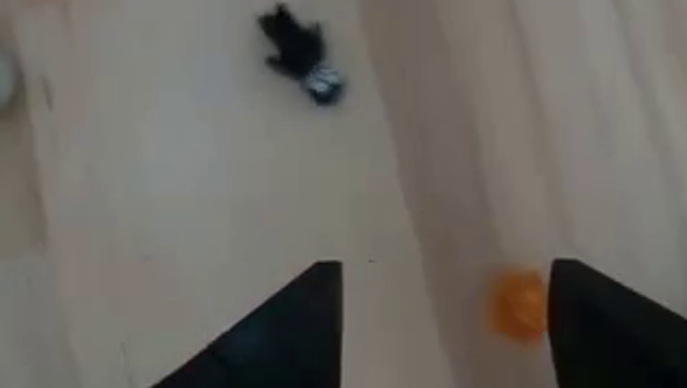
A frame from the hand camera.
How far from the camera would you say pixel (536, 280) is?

23.4 centimeters

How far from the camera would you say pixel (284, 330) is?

8.2 centimeters

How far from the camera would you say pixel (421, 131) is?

23.2 centimeters

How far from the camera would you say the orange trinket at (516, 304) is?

23.2 centimeters

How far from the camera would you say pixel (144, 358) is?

22.1 centimeters

